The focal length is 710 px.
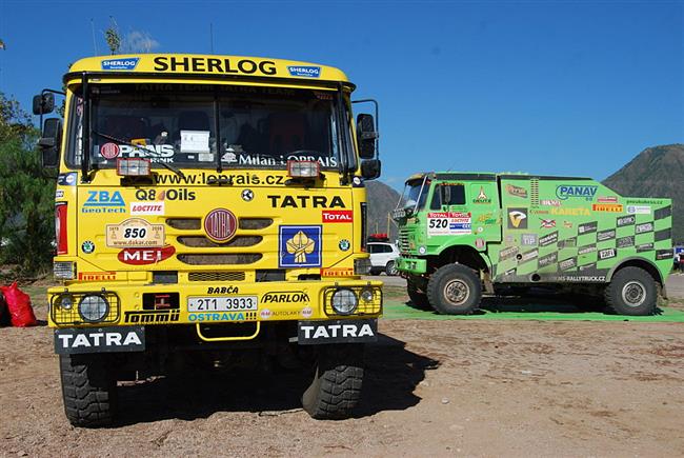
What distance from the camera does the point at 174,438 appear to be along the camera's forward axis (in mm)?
5109

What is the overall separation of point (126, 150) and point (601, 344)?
7.10 meters

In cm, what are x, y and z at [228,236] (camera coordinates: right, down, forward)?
(-84, 5, 528)

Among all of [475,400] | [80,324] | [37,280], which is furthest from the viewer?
[37,280]

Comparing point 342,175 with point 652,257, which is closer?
point 342,175

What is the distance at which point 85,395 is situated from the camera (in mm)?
5168

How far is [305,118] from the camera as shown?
5793 millimetres

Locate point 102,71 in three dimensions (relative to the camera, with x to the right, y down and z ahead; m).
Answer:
(-1.80, -1.19, 5.38)

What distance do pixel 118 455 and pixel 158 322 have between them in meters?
0.90

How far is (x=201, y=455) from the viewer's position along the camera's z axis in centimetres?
473

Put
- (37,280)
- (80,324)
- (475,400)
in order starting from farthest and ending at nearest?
(37,280)
(475,400)
(80,324)

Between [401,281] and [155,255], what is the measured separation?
66.0ft

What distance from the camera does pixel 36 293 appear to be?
1777cm

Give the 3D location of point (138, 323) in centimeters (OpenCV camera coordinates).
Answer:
(-140, 65, 492)

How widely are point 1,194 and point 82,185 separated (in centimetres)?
1842

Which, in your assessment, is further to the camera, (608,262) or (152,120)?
(608,262)

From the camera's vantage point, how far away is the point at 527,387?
697cm

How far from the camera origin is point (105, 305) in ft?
15.9

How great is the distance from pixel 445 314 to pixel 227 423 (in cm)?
839

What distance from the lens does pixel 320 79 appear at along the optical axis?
570cm

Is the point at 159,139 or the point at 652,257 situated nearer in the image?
the point at 159,139

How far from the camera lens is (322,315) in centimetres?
517

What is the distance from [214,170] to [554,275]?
10008mm
